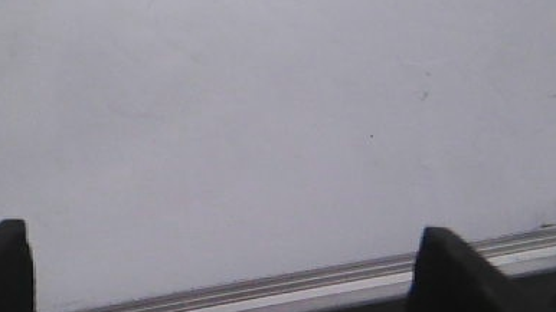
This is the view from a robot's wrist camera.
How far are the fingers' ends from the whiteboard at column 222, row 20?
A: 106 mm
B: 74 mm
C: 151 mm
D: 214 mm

C

